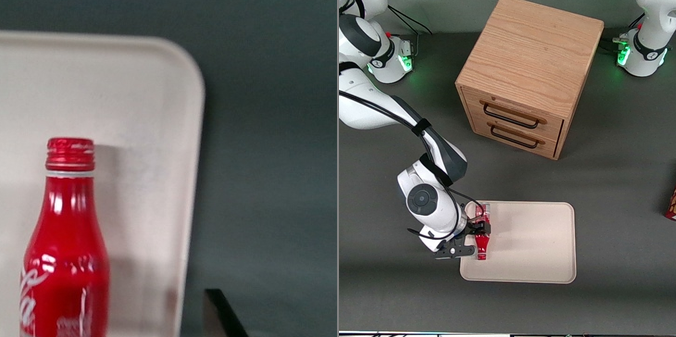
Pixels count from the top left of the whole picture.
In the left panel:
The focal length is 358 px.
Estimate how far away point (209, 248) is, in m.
0.232
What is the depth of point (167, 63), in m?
0.230
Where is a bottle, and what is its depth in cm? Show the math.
Pixel: (66, 267)
Endpoints: (24, 265), (109, 268)
Apparent size = √((109 − 24)² + (268 − 265)²) = 85 px
True size ≈ 4.8 cm
Distance = focal length × true size ÷ apparent size = 358 × 4.8 ÷ 85 = 20.2 cm
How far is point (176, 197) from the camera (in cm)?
23.3
